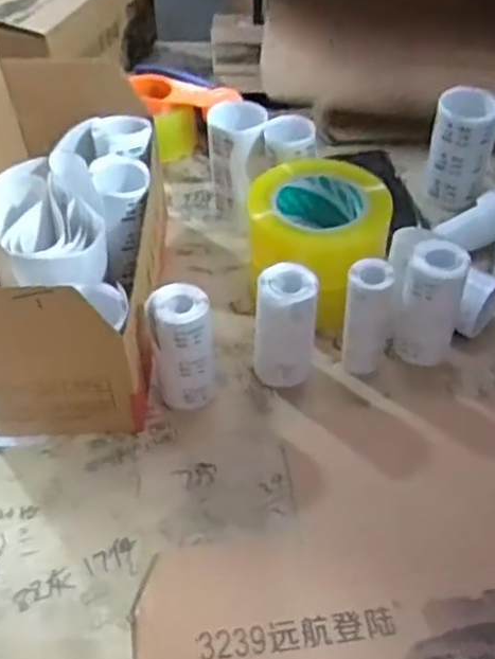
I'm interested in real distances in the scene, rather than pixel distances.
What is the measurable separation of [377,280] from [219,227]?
0.272 metres

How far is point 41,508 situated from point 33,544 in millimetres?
32

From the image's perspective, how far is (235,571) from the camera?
49.3 cm

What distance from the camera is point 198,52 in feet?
3.716

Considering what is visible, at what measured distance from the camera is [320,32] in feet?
4.498

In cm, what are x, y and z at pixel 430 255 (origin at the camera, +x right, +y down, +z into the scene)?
(14.8, -5.4, 58.9)

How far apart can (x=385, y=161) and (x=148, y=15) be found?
474 millimetres

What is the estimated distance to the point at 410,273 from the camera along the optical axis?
59.7 centimetres

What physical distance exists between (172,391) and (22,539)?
16.5 centimetres

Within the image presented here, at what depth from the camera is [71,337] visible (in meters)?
0.520

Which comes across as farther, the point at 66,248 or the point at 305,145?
the point at 305,145

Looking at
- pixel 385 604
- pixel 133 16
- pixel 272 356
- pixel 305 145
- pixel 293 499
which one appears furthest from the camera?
pixel 133 16

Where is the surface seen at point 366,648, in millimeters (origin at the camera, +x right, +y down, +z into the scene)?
(81, 218, 452)

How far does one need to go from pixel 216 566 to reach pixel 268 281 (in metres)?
0.218

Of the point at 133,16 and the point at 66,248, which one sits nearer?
the point at 66,248

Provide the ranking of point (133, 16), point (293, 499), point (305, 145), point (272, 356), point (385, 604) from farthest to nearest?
point (133, 16), point (305, 145), point (272, 356), point (293, 499), point (385, 604)

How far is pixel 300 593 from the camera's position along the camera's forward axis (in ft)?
1.584

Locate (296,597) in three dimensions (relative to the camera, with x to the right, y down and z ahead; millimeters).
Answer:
(34, 190, 481)

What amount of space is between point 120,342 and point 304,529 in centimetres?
19.1

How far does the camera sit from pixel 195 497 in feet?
1.780

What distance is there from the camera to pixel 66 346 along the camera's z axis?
1.721 ft

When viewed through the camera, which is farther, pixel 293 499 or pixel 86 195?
pixel 86 195

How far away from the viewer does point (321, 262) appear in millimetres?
640
